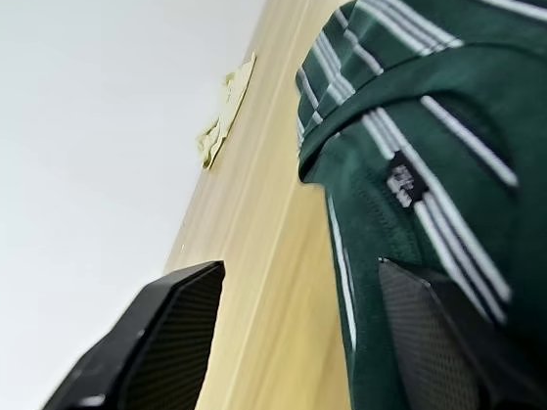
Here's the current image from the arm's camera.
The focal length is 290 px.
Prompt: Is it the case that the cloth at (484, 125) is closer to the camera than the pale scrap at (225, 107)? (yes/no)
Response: yes

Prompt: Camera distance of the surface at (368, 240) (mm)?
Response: 114 millimeters

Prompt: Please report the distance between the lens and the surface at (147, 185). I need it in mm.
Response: 612 millimeters

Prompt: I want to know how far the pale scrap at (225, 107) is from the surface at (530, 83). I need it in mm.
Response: 547 millimeters

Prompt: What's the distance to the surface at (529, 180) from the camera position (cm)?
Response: 7.9 centimeters

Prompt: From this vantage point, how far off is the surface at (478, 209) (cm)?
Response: 8.6 centimeters

